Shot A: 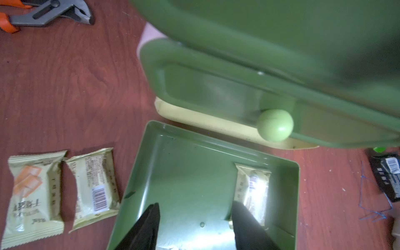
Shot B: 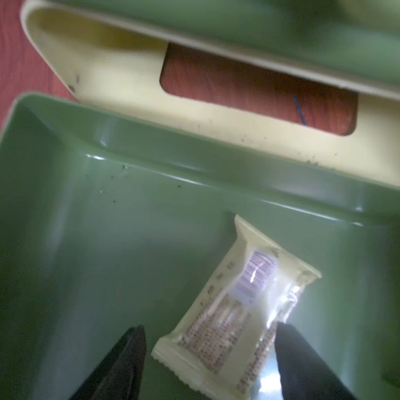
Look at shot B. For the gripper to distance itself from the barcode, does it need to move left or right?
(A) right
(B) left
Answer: B
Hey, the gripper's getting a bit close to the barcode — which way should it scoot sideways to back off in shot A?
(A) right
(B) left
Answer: A
